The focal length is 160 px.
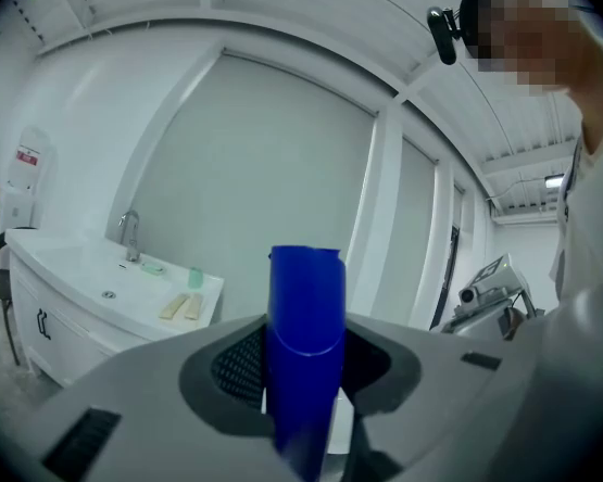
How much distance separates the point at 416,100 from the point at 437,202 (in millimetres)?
1134

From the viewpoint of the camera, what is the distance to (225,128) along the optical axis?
3.179ft

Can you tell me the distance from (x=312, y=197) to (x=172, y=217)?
3.150 feet

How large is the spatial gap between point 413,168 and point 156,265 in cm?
233.1

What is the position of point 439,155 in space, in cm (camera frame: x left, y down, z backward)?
(-170.9, -103.2, -154.0)

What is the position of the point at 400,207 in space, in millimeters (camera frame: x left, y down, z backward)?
(-947, -310, -1426)

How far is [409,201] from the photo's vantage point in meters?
1.472

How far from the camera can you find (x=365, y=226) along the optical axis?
1.187 metres

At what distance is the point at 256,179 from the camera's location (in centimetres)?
104.3

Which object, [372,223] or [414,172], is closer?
[372,223]

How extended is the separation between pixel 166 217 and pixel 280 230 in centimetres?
75.8

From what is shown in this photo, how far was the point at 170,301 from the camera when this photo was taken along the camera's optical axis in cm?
51.4

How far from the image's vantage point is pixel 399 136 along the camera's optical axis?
4.147 feet

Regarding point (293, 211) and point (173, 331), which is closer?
point (173, 331)

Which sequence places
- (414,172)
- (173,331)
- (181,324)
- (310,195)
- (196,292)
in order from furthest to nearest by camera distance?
(414,172) → (310,195) → (196,292) → (181,324) → (173,331)

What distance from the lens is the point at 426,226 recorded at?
5.134 feet

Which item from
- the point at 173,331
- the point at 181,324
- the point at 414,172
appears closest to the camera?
the point at 173,331

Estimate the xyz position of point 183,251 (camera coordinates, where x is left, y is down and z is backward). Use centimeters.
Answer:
(74.1, 7.1, -90.2)

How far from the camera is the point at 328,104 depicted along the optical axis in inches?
47.60

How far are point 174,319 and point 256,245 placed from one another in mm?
667

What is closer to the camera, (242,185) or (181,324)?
(181,324)

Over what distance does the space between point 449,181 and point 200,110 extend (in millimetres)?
2572

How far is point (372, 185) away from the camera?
1.234 m
